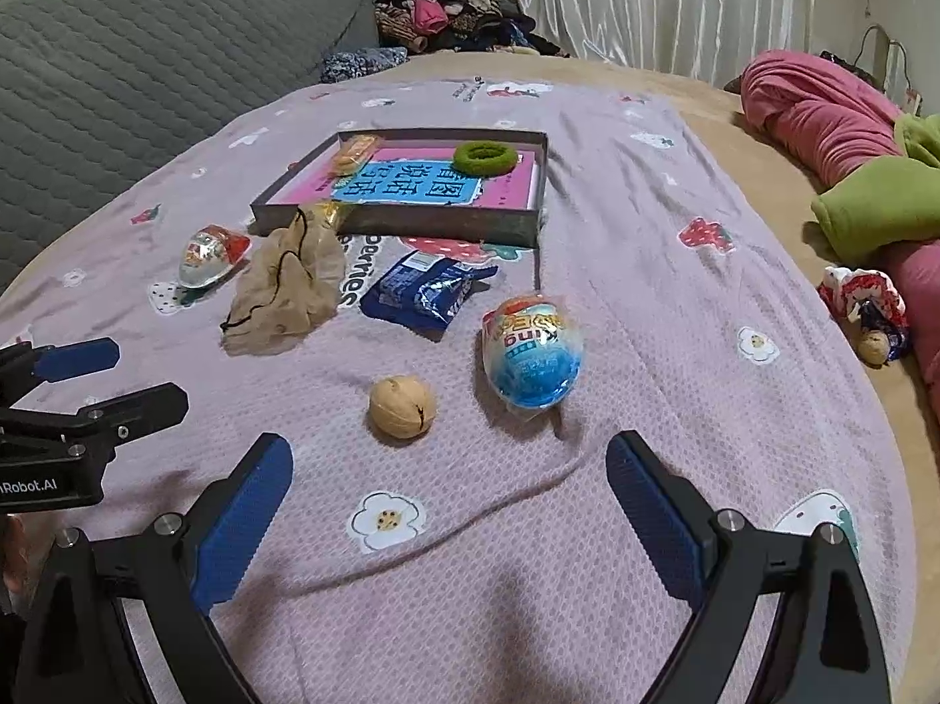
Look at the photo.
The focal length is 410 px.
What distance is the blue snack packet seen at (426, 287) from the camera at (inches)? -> 10.4 in.
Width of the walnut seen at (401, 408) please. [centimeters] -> Roughly 3.4 cm.
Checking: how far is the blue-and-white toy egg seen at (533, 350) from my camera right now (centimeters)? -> The blue-and-white toy egg seen at (533, 350) sits about 19.4 cm away.
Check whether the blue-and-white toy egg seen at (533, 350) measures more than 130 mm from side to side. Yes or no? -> No.
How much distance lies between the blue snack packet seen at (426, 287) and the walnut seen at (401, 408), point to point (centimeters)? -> They're about 9.5 cm apart.
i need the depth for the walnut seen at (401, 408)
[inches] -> Estimated at 7.6 in.
